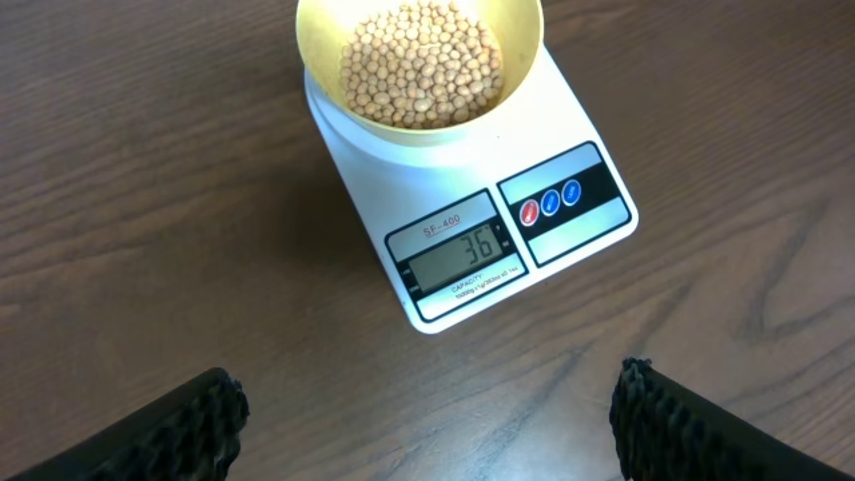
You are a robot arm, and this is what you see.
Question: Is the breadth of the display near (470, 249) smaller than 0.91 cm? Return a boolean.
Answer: False

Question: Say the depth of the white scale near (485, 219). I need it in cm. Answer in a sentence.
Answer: In this image, the depth of the white scale near (485, 219) is roughly 25.2 cm.

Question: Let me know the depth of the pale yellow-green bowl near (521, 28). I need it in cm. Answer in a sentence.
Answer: The pale yellow-green bowl near (521, 28) has a depth from the camera of 22.3 cm.

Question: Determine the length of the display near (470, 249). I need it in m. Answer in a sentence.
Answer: At full length, the display near (470, 249) measures close to 0.052 m.

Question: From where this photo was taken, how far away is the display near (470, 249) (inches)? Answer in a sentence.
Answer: The display near (470, 249) lies at roughly 9.8 in from the camera.

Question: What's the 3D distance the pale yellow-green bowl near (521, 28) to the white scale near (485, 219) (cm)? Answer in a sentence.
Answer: A string stretched from the pale yellow-green bowl near (521, 28) to the white scale near (485, 219) would measure 10.3 cm.

